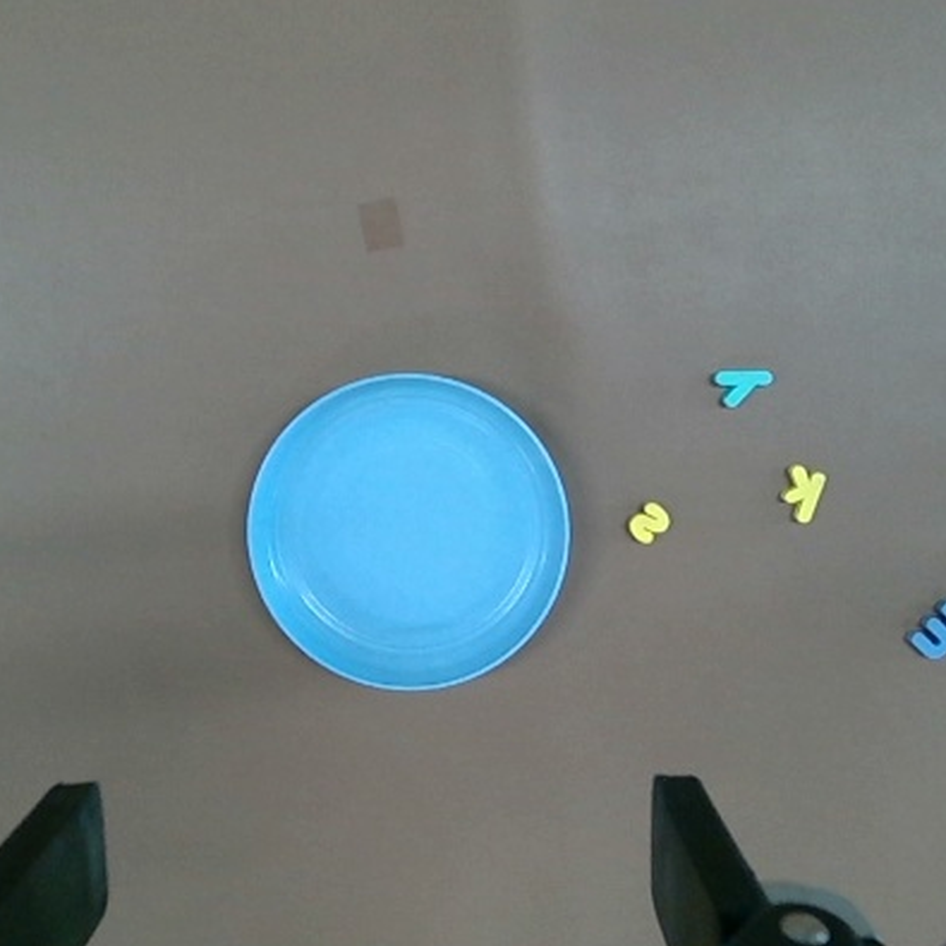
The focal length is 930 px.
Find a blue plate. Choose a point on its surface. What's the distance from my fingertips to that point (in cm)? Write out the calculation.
Where the fingertips would meet: at (382, 797), depth ~ 16.4 cm
Blue plate: at (410, 525), depth ~ 58.8 cm
Forward = object depth - fingertip depth = 58.8 - 16.4 = 42.4 cm
Right of the fingertips ~ -0.9 cm
Down from the fingertips ~ -1.2 cm
Total distance = sqrt(forward**2 + right**2 + down**2) = sqrt(42.4**2 + (-0.9)**2 + (-1.2)**2) = 42.4 cm
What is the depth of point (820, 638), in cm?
59.9
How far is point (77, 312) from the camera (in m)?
0.580
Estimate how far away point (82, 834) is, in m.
0.141
